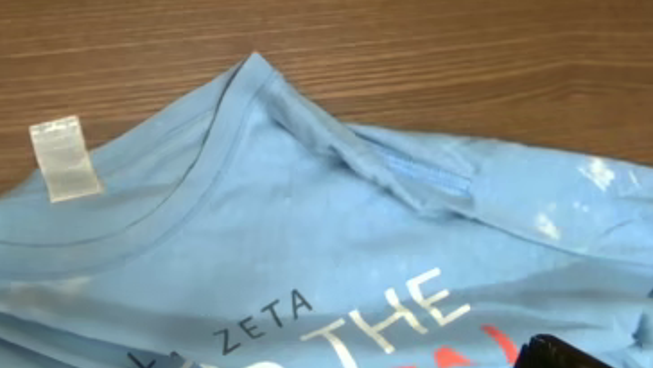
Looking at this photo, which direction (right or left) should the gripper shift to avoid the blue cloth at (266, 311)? left
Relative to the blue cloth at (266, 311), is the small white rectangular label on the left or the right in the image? left
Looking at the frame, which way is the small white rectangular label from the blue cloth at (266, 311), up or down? up
